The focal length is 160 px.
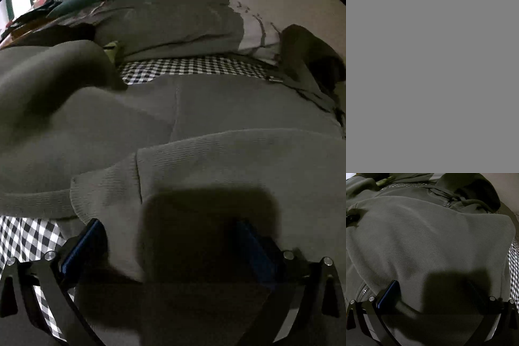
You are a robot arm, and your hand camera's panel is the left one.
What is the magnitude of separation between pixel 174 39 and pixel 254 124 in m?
0.24

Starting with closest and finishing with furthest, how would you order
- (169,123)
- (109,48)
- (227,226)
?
(227,226), (169,123), (109,48)

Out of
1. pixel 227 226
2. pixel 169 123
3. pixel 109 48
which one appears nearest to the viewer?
pixel 227 226

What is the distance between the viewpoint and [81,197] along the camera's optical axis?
0.366ft

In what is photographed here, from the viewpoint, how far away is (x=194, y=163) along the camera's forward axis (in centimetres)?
11.3

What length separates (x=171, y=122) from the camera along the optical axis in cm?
15.2

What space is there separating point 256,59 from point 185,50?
0.15 metres

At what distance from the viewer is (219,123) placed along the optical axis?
150 millimetres

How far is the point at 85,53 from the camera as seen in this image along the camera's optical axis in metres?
0.12

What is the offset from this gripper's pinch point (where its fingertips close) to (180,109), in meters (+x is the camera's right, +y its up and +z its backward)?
(0.009, 0.105, -0.033)

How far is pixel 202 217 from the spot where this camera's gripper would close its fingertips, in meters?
0.03

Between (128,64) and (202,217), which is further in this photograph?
(128,64)

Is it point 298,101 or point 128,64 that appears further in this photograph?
point 128,64

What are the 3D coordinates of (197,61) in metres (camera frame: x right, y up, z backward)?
(0.044, 0.200, -0.242)

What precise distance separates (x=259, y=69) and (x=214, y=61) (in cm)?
8.9

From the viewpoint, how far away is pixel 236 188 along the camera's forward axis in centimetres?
11.1

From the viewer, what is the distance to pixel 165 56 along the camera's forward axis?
24.8 cm

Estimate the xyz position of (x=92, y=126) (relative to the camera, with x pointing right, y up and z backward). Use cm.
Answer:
(-7.2, 4.2, -12.8)

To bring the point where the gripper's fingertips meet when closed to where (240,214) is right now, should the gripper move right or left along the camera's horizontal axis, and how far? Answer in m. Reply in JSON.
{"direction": "right", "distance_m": 0.050}

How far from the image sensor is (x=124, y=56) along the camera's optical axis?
0.25 meters

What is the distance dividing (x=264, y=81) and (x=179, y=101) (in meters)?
0.16

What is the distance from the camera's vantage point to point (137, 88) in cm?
19.7

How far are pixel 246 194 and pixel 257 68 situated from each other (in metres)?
0.27

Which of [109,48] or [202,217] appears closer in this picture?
[202,217]

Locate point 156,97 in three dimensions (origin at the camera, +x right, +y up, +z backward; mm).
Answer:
(-19, 90, -179)

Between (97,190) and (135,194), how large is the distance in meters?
0.03

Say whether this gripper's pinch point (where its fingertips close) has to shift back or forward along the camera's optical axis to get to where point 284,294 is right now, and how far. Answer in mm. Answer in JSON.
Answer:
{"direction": "back", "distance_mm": 90}
